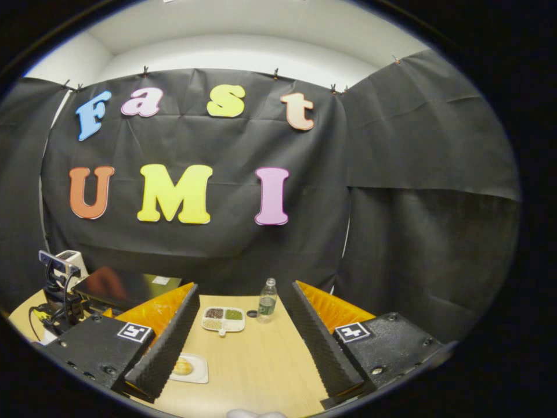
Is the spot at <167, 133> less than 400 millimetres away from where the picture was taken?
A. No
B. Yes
A
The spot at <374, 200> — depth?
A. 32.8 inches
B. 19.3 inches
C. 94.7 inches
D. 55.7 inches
A
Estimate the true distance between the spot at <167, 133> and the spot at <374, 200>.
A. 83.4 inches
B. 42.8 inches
B
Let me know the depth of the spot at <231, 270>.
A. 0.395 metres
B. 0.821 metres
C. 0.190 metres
B
